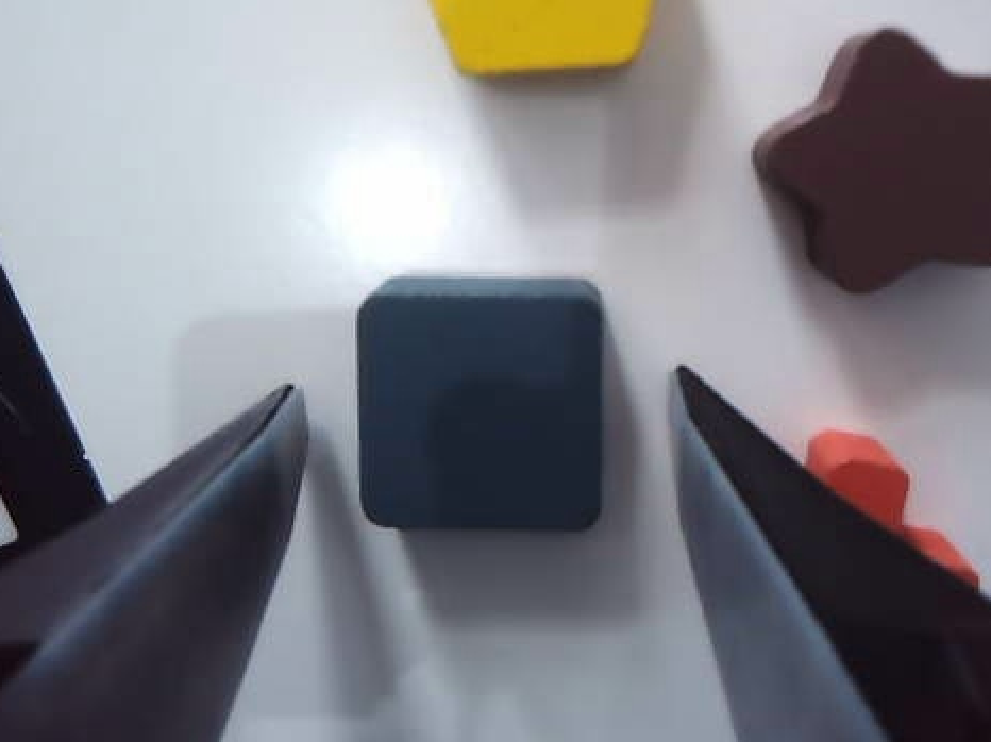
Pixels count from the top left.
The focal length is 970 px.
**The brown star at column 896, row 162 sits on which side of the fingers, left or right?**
right

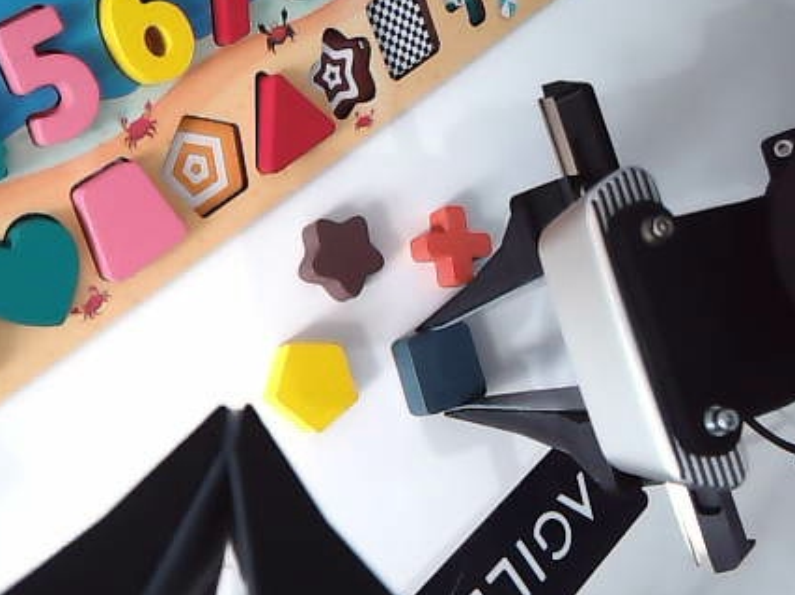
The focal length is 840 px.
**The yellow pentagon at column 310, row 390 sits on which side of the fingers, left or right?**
right

